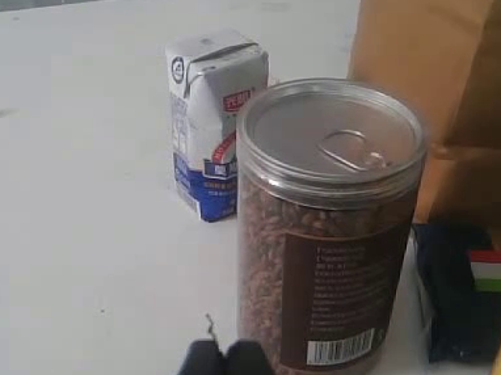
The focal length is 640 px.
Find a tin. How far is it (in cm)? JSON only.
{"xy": [328, 231], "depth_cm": 23.9}
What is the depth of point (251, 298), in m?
0.284
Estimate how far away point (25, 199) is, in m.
0.419
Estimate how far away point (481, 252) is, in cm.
33.7
